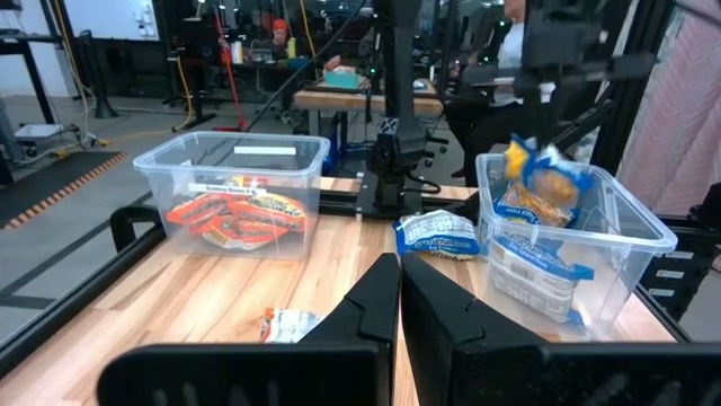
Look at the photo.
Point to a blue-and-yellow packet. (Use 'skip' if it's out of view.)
(539, 179)

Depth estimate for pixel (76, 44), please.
That's 426.8 cm.

